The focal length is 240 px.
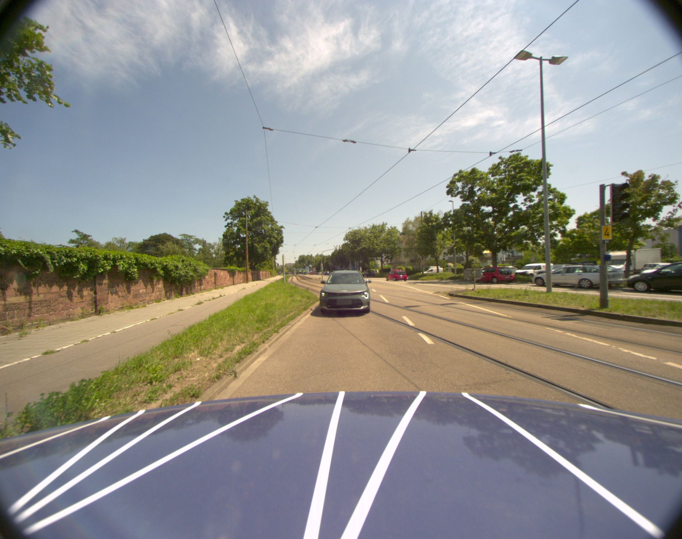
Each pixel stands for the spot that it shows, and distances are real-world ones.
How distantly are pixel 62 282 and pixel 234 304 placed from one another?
6.16 meters

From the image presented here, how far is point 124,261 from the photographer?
9.89m

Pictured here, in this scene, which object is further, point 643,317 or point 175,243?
point 175,243

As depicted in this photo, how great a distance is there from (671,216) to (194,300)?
94.9 ft

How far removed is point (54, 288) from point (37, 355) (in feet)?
12.3

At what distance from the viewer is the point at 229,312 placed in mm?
9393

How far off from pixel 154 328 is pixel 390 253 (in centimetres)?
4966

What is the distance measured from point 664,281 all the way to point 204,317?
20.8 metres

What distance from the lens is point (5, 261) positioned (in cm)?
580

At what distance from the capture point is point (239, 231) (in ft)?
163

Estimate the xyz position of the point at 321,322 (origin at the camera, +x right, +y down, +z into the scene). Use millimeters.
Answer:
(-679, 1661, 7996)

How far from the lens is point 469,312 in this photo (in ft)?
29.1

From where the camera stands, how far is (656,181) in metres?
12.7

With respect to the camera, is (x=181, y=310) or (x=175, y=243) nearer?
(x=181, y=310)

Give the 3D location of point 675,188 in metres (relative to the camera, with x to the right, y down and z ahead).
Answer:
(18.01, -4.49, 12.93)

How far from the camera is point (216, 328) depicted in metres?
6.77

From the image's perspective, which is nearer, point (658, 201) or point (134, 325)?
point (134, 325)

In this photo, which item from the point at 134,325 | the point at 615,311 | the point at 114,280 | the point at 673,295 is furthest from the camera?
the point at 673,295

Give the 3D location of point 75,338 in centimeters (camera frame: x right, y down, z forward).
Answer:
(-707, 174, 633)

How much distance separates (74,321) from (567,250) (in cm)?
5202

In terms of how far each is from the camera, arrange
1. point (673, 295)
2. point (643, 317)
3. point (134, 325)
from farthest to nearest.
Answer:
point (673, 295), point (134, 325), point (643, 317)

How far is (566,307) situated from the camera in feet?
26.0

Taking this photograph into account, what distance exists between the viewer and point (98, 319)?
348 inches
